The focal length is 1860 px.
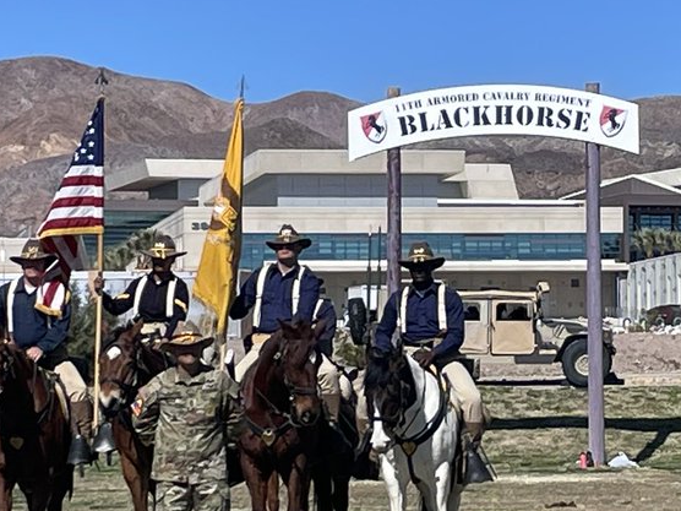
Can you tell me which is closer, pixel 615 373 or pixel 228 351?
pixel 228 351

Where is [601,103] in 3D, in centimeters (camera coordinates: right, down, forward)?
(376, -218, 2660)

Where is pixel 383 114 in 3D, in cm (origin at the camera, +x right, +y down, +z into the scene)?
(64, -207, 2729)

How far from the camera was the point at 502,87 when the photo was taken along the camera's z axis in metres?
26.7

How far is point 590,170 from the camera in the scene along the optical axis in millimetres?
27252

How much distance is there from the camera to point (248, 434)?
13.9 m

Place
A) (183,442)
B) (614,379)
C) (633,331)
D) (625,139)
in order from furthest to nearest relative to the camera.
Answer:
(633,331), (614,379), (625,139), (183,442)

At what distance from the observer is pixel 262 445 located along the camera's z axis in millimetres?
13921

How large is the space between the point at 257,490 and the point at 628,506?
7.97m

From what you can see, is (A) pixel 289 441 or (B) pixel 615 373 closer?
(A) pixel 289 441

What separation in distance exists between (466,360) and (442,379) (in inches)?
41.6

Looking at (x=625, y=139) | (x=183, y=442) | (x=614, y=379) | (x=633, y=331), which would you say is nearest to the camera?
(x=183, y=442)

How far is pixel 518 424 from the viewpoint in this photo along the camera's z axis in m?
31.7

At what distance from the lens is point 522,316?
129ft

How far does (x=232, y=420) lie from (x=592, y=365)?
15.3 meters

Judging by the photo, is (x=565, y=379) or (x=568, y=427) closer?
(x=568, y=427)

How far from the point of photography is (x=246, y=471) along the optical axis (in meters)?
14.1

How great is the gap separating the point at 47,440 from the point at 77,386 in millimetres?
825

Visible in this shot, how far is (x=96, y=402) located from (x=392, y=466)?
253cm

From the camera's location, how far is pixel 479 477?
1406 cm

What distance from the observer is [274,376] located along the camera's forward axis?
1367 cm

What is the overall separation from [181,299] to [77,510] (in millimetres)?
7496

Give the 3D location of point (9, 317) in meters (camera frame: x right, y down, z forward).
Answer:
(-2.57, 0.49, 14.51)
